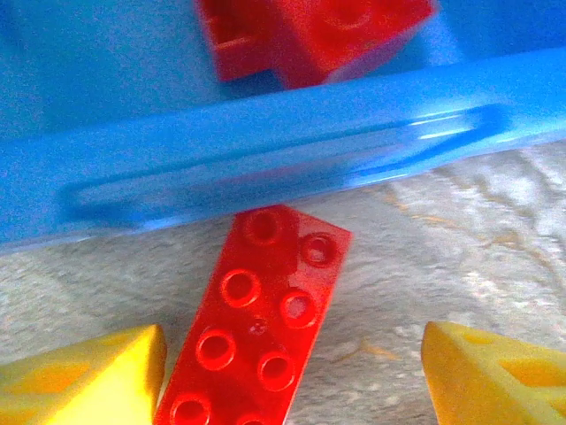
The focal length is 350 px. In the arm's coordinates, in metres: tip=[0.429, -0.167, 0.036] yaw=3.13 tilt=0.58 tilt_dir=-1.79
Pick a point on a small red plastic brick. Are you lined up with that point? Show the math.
Small red plastic brick: pixel (246, 350)
Going straight down, the gripper lands at: (292, 343)
Gap right in the picture ≈ -0.012 m
Gap up in the picture ≈ 0.000 m
Picture right, in the arm's axes = (cos(yaw), sin(yaw)) = (cos(3.13), sin(3.13)) = (-1.000, 0.012)
Picture up, in the arm's axes = (-sin(yaw), cos(yaw)) = (-0.012, -1.000)
Move = gap right * picture right + gap up * picture up = -0.012 * (-1.000, 0.012) + 0.000 * (-0.012, -1.000) = (0.012, 0.000) m
Target = tip + move = (0.429, -0.167) + (0.012, 0.000) = (0.441, -0.167) m
Distance to move = sqrt(0.012^2 + 0.000^2) = 0.012 m
Lined up (within 0.02 m)? 0.012 < 0.02, so yes
